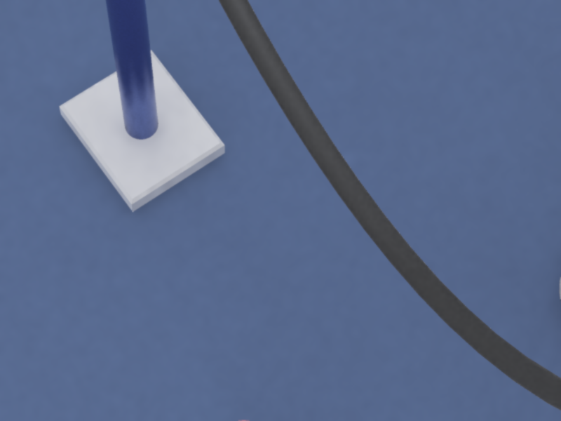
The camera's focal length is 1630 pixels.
Give the depth of the spot at (231, 40) relative to the camera. Use m.
=> 1.004
Give the depth of the spot at (87, 58) relative to the camera. Use m.
=> 0.996
For this image, determine the depth of the spot at (167, 123). Use m.
=> 0.964
In terms of depth, which comes first from the camera: the spot at (266, 19) or the spot at (142, 43)?
=> spot at (142, 43)
